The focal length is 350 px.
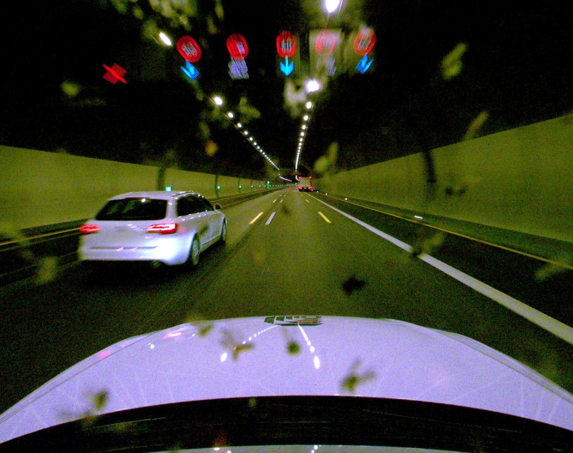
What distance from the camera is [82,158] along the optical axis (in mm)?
16373

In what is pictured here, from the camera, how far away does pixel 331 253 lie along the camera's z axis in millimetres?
7949

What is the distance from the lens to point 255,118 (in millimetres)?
32803

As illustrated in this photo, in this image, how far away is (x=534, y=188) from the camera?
31.5ft

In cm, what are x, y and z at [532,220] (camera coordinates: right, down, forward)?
(668, -17, 949)

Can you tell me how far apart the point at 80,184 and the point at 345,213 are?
43.7 ft

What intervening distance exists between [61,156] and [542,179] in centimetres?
1755

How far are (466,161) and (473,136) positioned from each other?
1274 mm

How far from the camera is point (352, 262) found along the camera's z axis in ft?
23.1

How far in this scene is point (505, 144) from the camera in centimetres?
1060

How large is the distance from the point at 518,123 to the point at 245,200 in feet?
89.1

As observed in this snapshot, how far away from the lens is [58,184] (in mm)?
15040

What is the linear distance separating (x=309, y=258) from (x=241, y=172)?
191ft

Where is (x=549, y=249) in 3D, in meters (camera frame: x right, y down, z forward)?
(5.64, 0.46, 7.56)

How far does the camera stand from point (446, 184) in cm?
1503

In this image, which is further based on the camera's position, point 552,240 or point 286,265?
point 552,240

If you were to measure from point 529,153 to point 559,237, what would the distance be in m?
2.60

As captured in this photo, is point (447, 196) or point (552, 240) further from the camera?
point (447, 196)

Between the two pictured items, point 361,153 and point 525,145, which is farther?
point 361,153

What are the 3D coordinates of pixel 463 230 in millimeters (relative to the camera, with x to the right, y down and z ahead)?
(5495, 87, 10921)

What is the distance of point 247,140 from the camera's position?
43.6 m

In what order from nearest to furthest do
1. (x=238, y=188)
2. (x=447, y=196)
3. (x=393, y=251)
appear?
(x=393, y=251)
(x=447, y=196)
(x=238, y=188)

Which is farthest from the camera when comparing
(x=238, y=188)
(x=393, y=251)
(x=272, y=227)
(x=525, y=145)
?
(x=238, y=188)
